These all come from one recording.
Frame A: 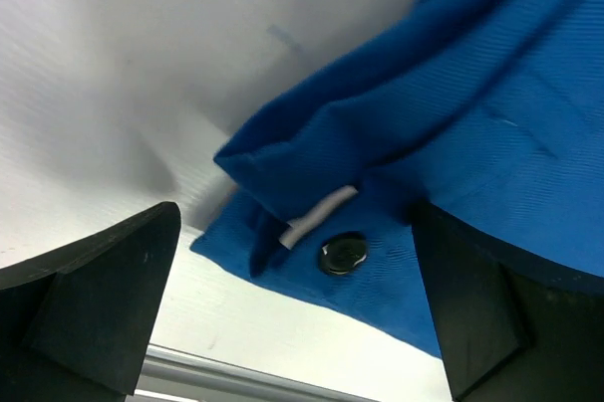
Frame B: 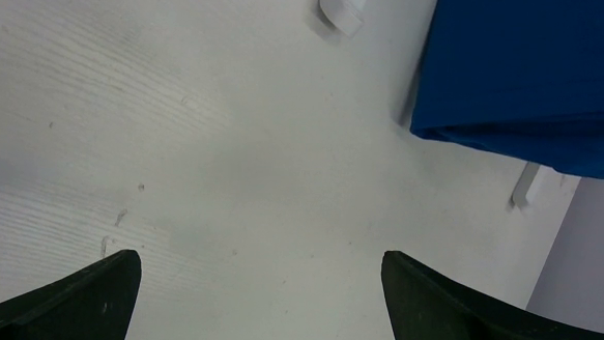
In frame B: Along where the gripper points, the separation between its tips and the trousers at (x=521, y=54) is 0.212 metres.
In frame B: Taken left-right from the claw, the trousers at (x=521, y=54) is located 0.198 metres right.
